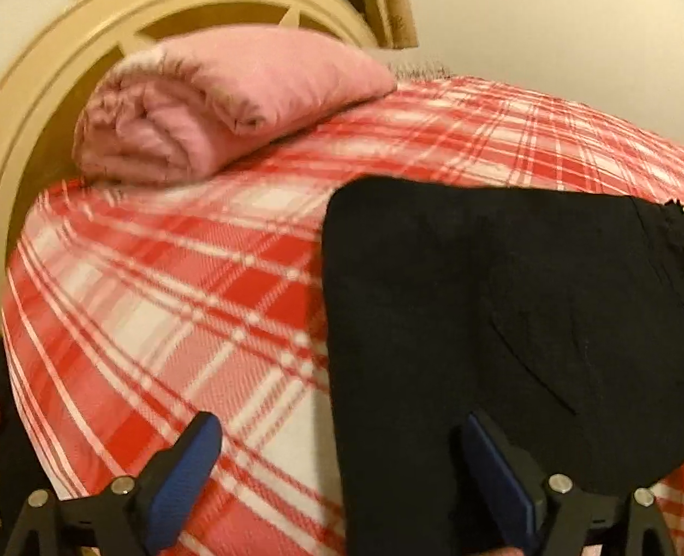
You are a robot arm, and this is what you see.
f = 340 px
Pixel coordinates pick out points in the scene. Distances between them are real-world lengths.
[request] How far apart, point to point, are point <398, 537> and point <474, 62>? Use a full sentence.
[reply] Going straight from point <398, 537> to point <474, 62> covers 195.1cm.
[request] rolled pink blanket visible? Reply YES or NO.
[reply] YES
[request] camera to the black pants at <512, 336> distance pls
Use a full sentence.
[reply] Seen from the camera, the black pants at <512, 336> lie at a depth of 13.2cm.
